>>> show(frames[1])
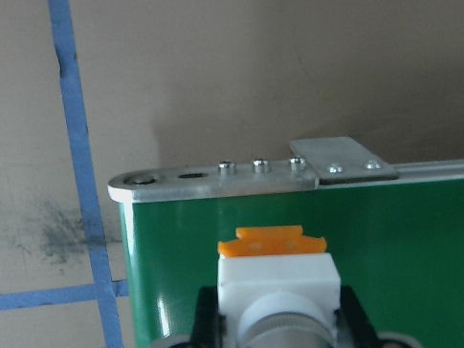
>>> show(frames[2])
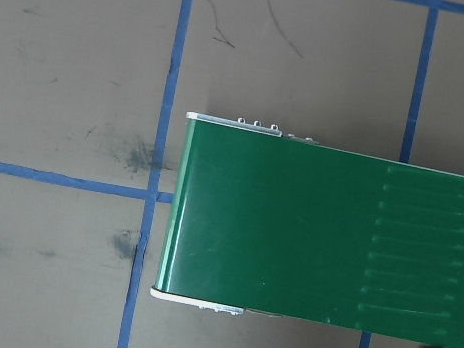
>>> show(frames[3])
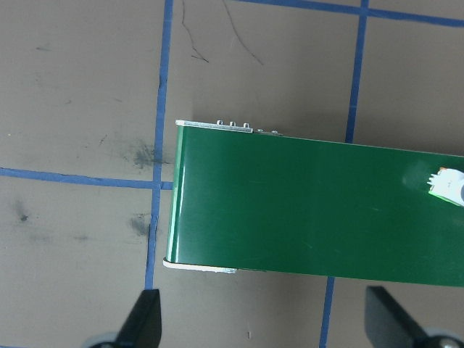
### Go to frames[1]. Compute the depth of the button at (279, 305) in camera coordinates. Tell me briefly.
130 mm.

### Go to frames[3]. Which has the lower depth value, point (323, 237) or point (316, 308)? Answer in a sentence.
Point (323, 237) sits closer.

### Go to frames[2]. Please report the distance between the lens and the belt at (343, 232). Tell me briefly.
394 mm, roughly.

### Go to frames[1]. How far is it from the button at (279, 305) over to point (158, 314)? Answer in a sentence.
I'd say 75 mm.

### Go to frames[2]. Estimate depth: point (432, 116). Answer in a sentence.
It's about 463 mm away.

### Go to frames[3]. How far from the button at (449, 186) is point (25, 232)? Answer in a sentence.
It's about 511 mm.

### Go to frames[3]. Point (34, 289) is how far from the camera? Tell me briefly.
Depth: 435 mm.

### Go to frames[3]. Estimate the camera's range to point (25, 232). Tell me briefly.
About 427 mm from the camera.

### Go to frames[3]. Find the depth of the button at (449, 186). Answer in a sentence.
Its depth is about 366 mm.

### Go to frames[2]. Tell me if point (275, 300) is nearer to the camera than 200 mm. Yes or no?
no

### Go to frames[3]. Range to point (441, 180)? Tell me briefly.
372 mm from the camera.

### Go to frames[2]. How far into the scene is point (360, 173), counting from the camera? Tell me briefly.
About 394 mm.

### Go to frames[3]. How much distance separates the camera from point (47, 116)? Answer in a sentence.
I'd say 415 mm.

